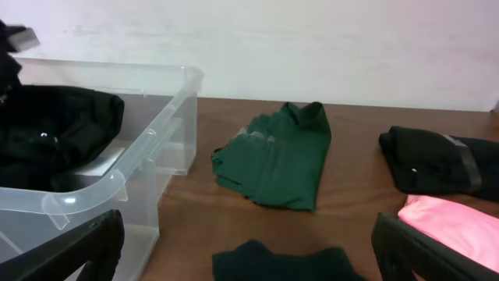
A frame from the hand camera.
Q1. how far do I still have to push forward to be even with the dark garment at (430, 164)
I need it in millimeters. Leave out the unit.
A1. 229

Q2. For this image, determine the depth of the dark green cloth at (269, 161). I need it in millimeters. Leave out the unit.
A2. 327

Q3. What lateral offset do the fingertips have to make up to be aligned with the dark green cloth at (269, 161)? I need it in millimeters. Leave out the unit. Positive means right.
A3. +27

Q4. Would the gripper still be short of the container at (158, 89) after advancing 700 mm in the direction it points?
A4. No

